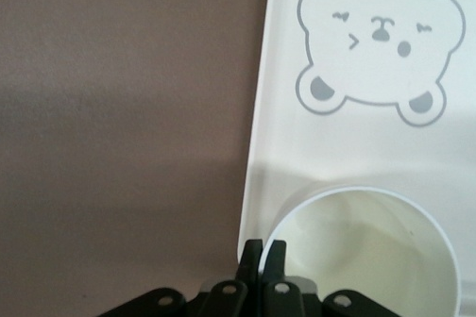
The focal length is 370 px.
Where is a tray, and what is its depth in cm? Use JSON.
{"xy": [423, 68], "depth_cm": 22.4}
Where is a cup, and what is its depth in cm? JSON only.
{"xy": [361, 238], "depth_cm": 21.3}
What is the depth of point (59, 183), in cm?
22.0
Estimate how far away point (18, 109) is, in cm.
21.5
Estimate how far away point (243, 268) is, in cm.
13.6
